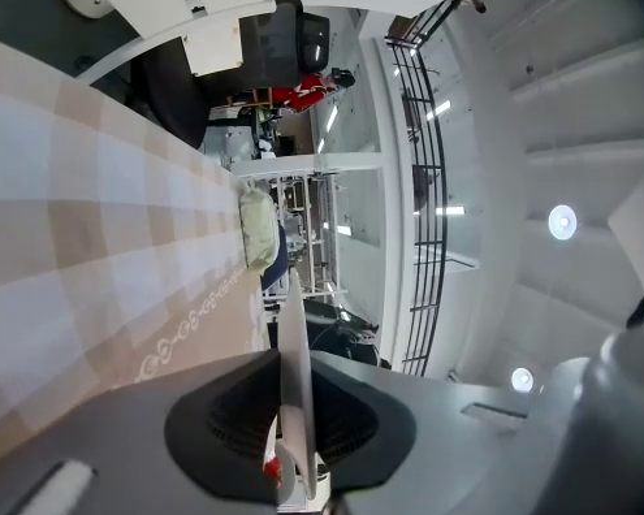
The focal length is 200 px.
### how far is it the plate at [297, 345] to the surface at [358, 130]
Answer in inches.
They're about 158.6 in apart.

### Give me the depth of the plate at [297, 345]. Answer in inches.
Somewhere near 3.7 in.

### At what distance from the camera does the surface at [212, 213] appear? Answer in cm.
I'd say 21.8 cm.

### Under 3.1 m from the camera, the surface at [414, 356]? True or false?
False.

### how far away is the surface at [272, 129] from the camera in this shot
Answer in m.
4.495 m.

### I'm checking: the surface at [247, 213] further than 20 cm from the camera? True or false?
True.

